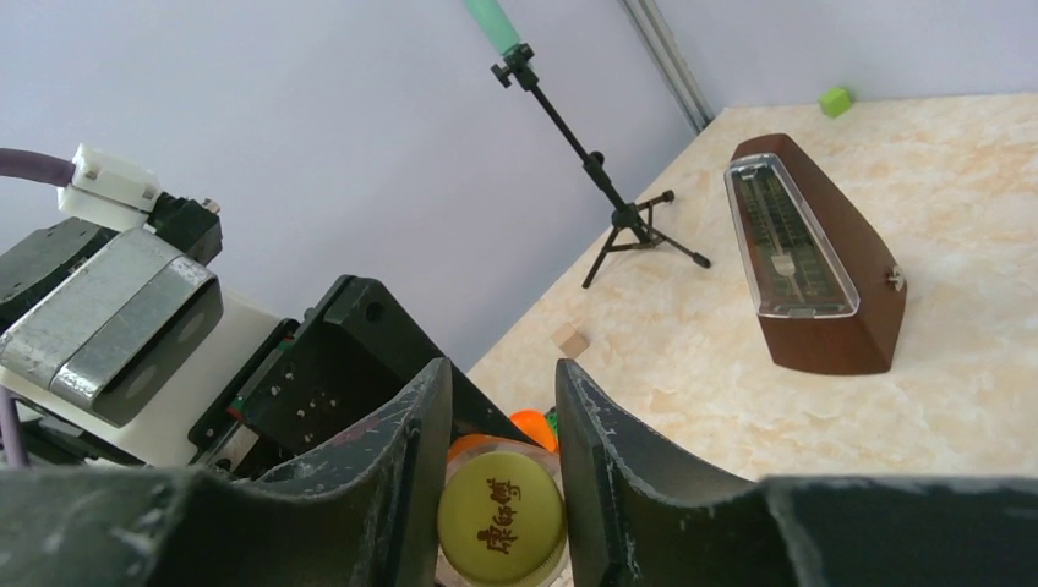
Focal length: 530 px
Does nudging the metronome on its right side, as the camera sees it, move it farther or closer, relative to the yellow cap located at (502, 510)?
Closer.
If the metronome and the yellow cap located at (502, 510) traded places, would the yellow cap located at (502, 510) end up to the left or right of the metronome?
Right.
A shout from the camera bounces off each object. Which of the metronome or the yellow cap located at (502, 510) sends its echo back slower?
The metronome.
